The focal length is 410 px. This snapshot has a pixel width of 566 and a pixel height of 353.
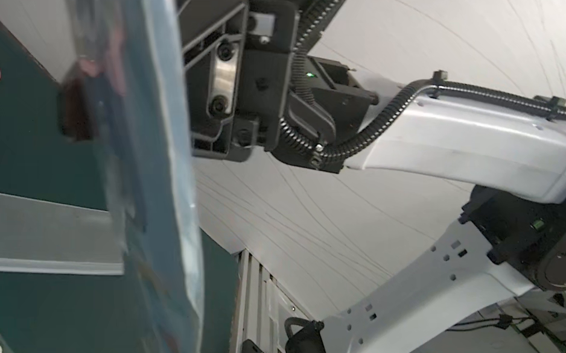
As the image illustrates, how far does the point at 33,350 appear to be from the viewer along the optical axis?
0.33 m

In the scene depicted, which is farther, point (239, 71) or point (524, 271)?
point (524, 271)

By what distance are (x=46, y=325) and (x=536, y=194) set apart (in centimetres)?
43.1

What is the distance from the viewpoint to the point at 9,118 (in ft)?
1.51

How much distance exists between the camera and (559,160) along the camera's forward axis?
36.0 cm

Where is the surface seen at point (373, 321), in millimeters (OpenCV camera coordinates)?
(87, 142, 470)

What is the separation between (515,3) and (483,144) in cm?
40.1

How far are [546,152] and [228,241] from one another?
1.802ft

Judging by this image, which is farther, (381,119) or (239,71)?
(381,119)

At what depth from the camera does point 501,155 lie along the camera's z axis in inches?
13.48

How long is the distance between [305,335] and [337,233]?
298 mm

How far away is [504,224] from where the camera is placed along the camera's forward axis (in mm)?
417

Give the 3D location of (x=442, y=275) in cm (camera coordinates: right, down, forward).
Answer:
(14.4, 8.8, 44.3)

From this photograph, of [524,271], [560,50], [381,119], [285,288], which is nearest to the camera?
[381,119]

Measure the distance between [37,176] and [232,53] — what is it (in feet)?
1.29

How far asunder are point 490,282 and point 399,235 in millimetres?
374

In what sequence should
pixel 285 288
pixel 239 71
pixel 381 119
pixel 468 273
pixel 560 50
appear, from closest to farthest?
pixel 239 71
pixel 381 119
pixel 468 273
pixel 560 50
pixel 285 288

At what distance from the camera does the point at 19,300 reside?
340 millimetres

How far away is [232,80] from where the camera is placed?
0.17 m

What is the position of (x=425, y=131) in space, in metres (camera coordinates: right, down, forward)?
(0.091, -0.030, 0.305)

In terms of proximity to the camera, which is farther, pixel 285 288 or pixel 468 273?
pixel 285 288

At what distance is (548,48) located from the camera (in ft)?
2.17

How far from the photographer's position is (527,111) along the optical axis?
0.36 m
